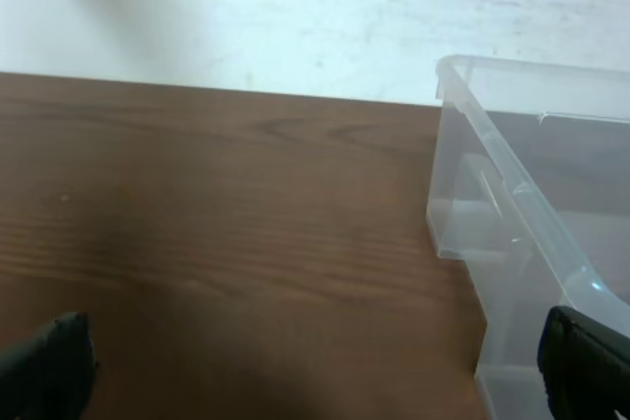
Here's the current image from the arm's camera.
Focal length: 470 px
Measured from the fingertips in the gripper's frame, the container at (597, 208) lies 260 mm right, 144 mm down and 290 mm forward.
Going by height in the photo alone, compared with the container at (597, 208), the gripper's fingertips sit lower.
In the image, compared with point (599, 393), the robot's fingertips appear higher.
